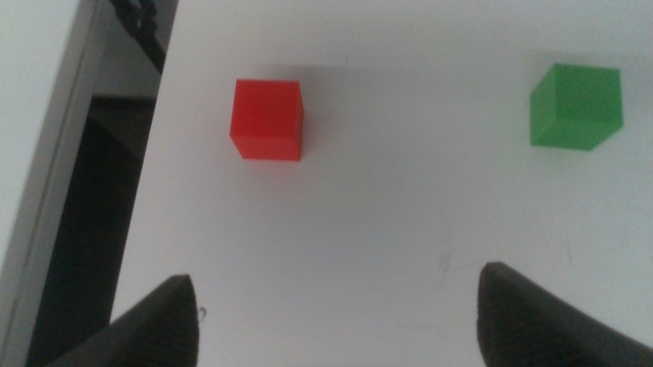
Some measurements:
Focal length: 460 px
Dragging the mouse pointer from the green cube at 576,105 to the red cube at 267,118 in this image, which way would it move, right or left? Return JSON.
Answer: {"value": "left"}
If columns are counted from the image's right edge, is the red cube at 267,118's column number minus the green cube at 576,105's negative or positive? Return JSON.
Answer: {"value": "positive"}
